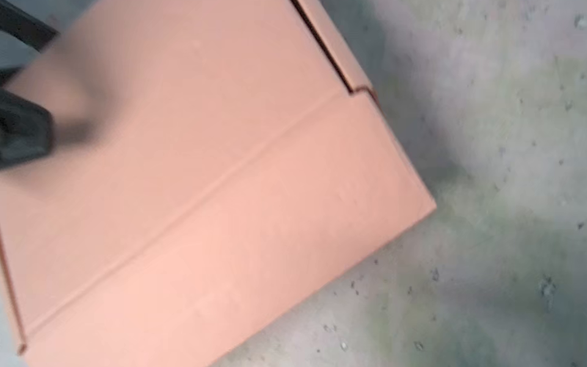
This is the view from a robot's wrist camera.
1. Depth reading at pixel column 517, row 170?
14.1 cm
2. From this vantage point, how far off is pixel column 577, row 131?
13.6 cm
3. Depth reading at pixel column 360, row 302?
15.3 cm
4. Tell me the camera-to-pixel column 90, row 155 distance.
16.3 cm
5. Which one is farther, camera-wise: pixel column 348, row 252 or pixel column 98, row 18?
Pixel column 98, row 18
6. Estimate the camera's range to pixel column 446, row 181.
14.9 cm
